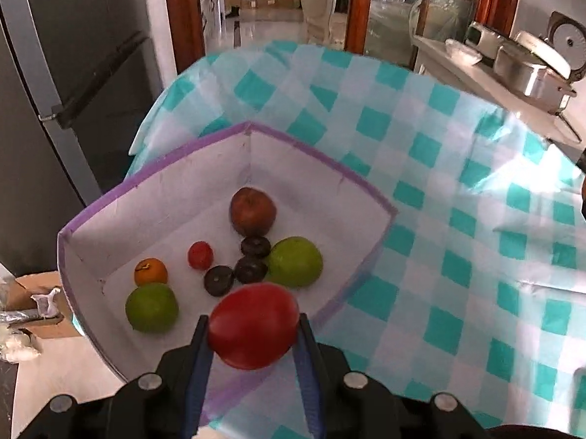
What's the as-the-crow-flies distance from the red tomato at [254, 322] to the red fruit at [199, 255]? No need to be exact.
28cm
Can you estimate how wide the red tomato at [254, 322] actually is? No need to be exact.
4cm
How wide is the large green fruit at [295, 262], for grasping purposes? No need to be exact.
6cm
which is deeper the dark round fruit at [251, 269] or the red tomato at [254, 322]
the dark round fruit
